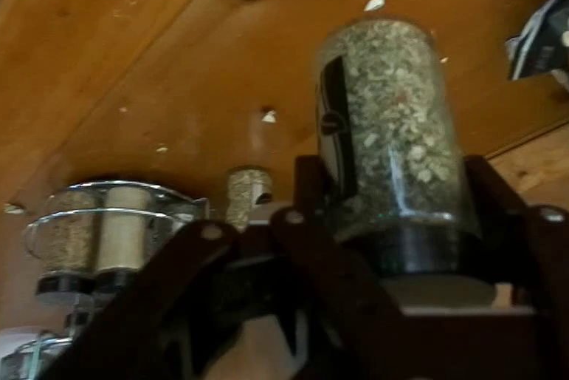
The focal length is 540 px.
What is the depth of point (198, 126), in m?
0.434
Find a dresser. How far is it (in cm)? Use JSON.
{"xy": [180, 76], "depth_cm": 38.0}
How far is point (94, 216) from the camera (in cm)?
45.1
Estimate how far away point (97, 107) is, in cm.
40.5
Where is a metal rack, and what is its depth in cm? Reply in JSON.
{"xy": [114, 210], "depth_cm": 44.7}
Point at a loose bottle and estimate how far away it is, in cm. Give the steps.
Pixel: (243, 191)
Endpoints: (226, 198), (270, 199)
Apparent size = √((270 - 226)² + (199 - 198)²) = 44 px
Real size ≈ 3.9 cm
Distance = focal length × real size / apparent size = 540 × 3.9 / 44 = 47.9 cm
